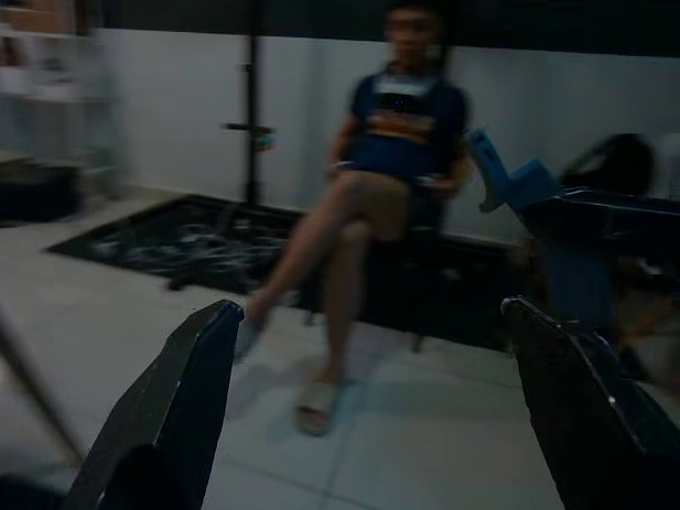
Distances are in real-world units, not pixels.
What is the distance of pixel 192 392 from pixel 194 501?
0.02 m

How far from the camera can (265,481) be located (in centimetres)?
101.3

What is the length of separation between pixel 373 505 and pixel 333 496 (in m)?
0.09

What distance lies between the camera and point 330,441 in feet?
3.72

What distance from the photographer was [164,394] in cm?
7.3

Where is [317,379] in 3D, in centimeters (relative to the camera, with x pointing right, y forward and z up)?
(-6.0, 126.2, -34.7)

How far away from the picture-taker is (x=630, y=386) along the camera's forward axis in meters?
0.07

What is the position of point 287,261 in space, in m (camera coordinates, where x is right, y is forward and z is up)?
(-0.132, 1.138, -0.015)

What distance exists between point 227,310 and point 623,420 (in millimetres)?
74

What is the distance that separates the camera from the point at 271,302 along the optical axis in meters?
1.12

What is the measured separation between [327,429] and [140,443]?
117.7 centimetres

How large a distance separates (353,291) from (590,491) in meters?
1.12

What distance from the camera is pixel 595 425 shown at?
0.245 feet

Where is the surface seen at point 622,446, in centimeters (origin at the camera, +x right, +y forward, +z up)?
(4.3, 6.8, -2.9)

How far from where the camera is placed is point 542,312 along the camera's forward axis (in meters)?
0.10

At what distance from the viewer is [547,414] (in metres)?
0.09

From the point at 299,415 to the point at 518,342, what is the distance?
1.15 meters

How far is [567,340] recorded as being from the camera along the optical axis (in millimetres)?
84
